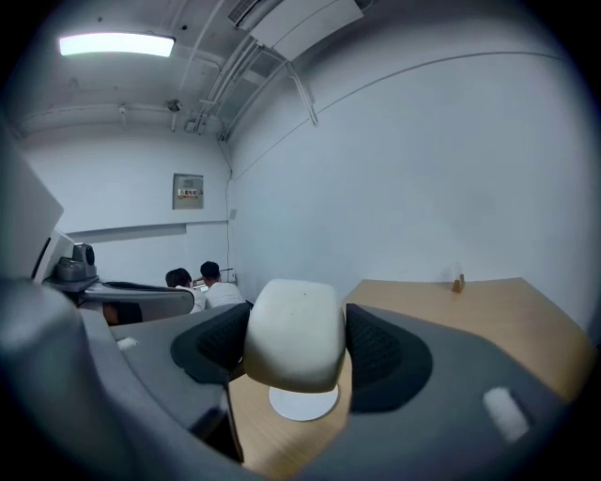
* **distance camera to the spot at pixel 208,171 (mm):** 1737
* **the spot at pixel 422,189 depth from viewpoint (mm):** 581
* **closer one (the spot at pixel 286,199, the spot at pixel 358,163):** spot at pixel 358,163
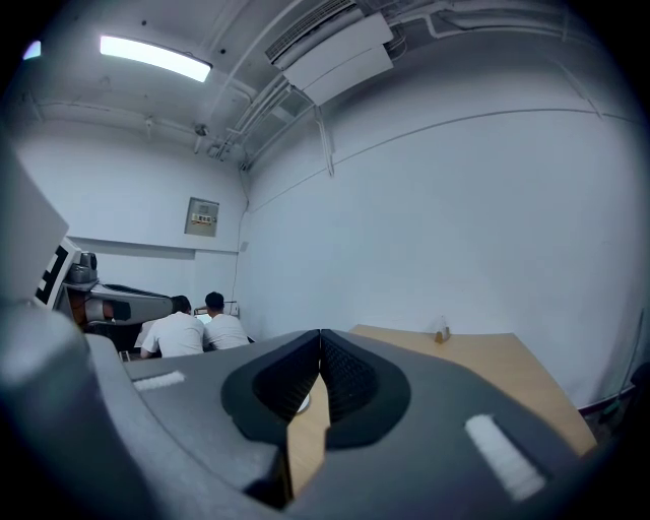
* **distance camera to the spot at pixel 262,316 (mm):** 1752
* **the spot at pixel 252,321 depth from viewpoint (mm):** 1910
* **closer one (the spot at pixel 464,205, the spot at pixel 243,261):** spot at pixel 464,205
